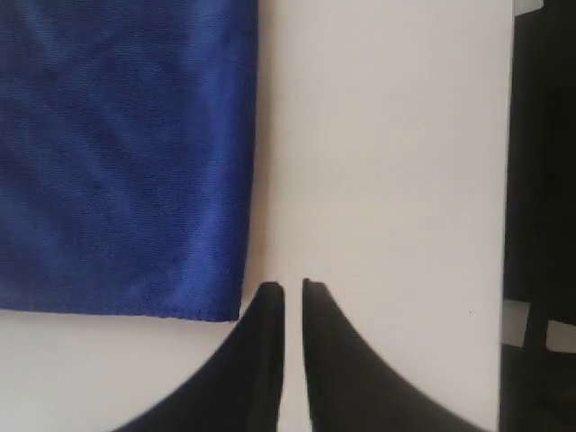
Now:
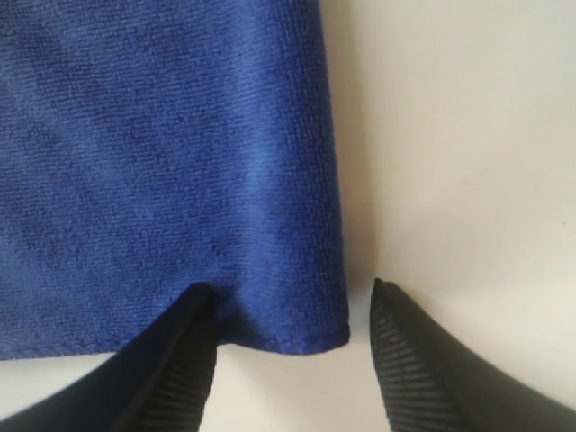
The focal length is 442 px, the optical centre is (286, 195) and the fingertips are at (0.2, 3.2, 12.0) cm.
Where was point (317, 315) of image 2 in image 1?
[226, 300]
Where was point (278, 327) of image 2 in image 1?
[202, 305]
